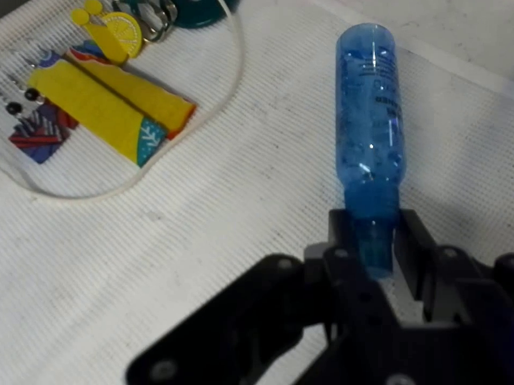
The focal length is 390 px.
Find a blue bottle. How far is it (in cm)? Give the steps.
Location: (371, 162)
Edges: (336, 152), (403, 149)
Span in pixels = sqrt((403 - 336)**2 + (152 - 149)**2) = 67 px
Actual span ~ 3.0 cm
Depth = focal length * actual span / span in pixels = 390 * 3.0 / 67 = 17.5 cm
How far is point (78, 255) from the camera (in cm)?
20.2
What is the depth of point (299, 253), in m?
0.187
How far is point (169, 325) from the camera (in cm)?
18.3
